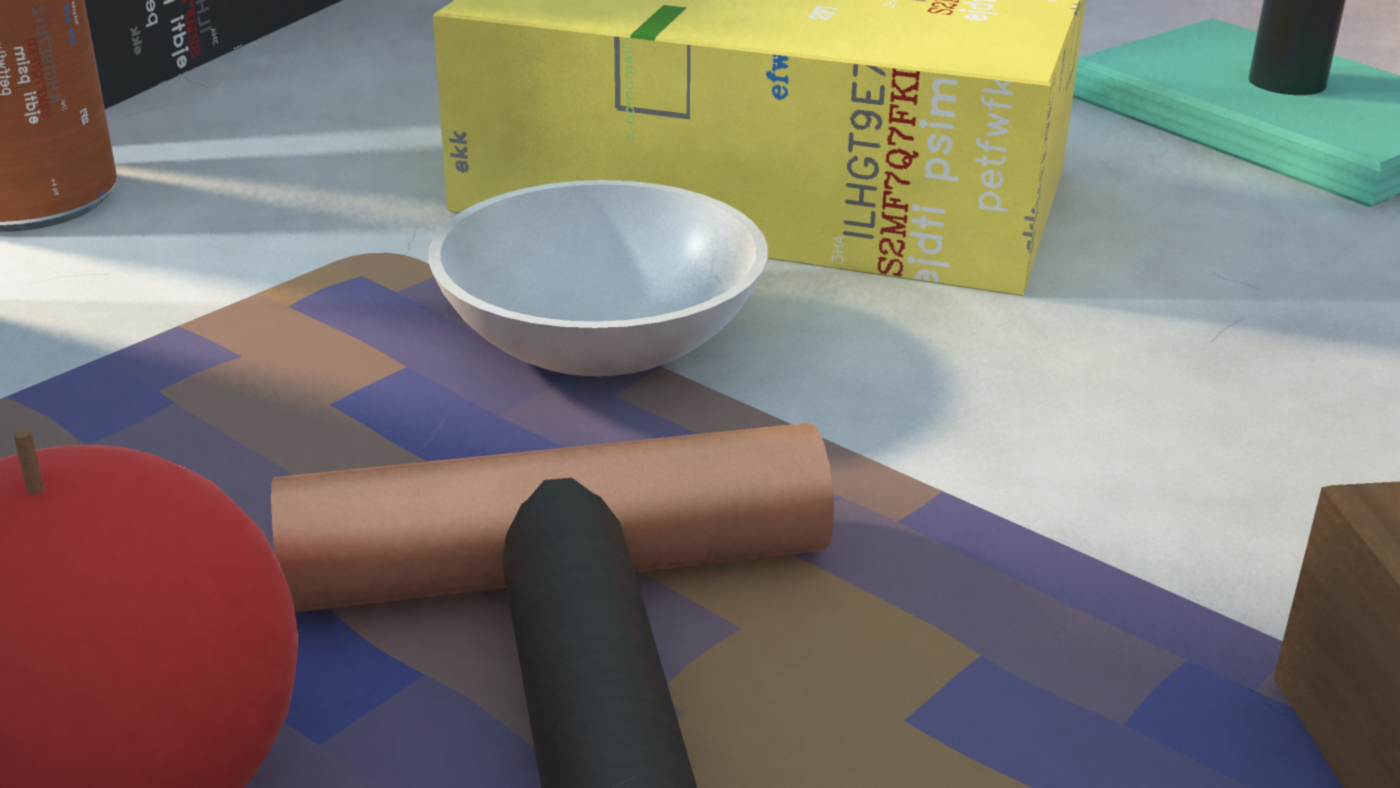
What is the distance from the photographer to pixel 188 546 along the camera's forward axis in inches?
9.61

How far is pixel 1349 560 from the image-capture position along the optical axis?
275 mm

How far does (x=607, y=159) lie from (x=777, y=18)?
63 millimetres

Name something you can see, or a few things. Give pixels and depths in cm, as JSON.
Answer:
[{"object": "bowl", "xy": [598, 272], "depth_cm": 43.9}, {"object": "hammer", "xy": [564, 565], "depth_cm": 29.3}]

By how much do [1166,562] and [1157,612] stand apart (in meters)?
0.019

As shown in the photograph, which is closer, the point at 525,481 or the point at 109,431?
the point at 525,481

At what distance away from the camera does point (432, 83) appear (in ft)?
1.922

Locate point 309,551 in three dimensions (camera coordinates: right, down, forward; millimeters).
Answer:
(-74, 30, 306)

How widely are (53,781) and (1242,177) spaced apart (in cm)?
41.4

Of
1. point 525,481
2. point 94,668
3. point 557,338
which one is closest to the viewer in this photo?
point 94,668

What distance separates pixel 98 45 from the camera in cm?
54.9

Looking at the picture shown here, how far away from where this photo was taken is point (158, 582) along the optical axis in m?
0.237

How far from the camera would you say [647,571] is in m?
0.334

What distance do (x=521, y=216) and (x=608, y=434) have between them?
8.4 cm

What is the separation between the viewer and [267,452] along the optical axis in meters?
0.371

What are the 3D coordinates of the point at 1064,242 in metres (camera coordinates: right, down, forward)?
(0.108, -0.045, 0.476)

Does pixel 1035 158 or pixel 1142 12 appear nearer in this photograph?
pixel 1035 158

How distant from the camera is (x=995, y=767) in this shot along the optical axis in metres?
0.286
